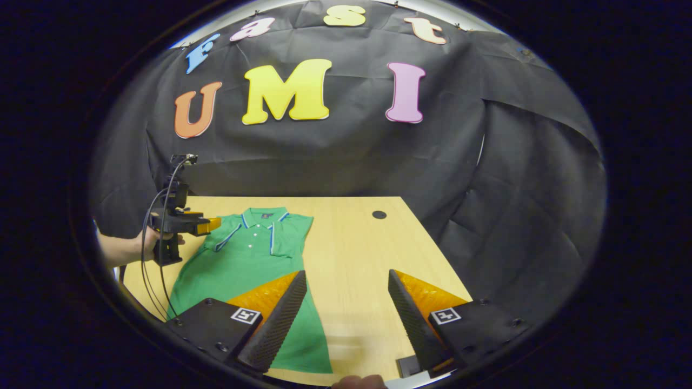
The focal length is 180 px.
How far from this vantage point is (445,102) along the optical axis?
0.525 m

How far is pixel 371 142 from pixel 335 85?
0.291 metres

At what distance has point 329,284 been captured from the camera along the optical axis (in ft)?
1.154

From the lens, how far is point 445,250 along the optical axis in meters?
0.863

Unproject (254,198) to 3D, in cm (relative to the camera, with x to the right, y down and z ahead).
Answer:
(-41.2, -0.2, 69.5)

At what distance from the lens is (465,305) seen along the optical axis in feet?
0.209

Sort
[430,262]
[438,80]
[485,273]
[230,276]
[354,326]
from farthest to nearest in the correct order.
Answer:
[485,273] → [438,80] → [430,262] → [230,276] → [354,326]

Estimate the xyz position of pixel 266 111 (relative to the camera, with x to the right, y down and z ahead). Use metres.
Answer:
(-0.308, -0.379, 0.532)

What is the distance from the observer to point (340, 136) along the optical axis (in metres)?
0.608

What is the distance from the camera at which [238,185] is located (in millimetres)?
671

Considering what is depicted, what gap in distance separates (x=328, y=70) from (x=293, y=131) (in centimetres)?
30.2

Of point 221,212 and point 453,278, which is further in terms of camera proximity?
point 221,212

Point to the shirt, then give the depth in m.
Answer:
[243,259], 0.382 m

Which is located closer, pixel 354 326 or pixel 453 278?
pixel 354 326

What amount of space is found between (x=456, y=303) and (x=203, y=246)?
1.999ft

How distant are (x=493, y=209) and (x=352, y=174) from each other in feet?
2.243

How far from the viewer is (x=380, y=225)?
0.572m

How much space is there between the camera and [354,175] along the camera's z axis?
0.707 meters
